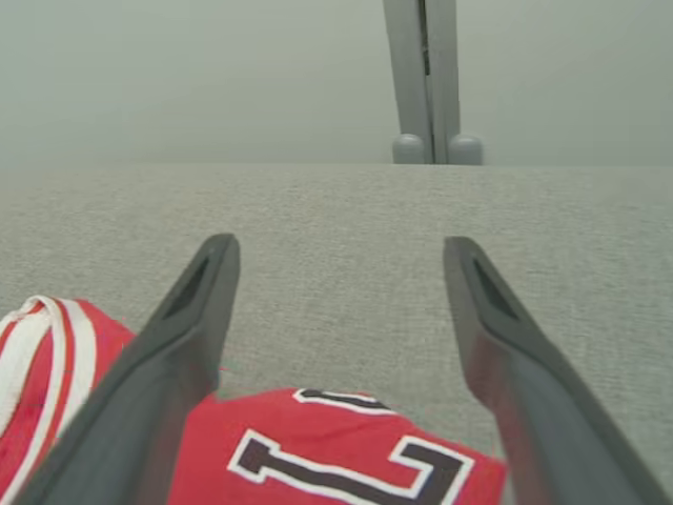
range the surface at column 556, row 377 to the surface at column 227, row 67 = 65.0 centimeters
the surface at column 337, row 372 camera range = 22.6 centimeters
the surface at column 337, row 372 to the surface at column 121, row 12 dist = 61.1 centimeters
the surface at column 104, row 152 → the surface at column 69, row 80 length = 11.9 centimeters
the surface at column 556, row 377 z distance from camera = 7.6 centimeters
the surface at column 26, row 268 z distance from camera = 33.9 centimeters
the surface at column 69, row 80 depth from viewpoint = 73.0 centimeters
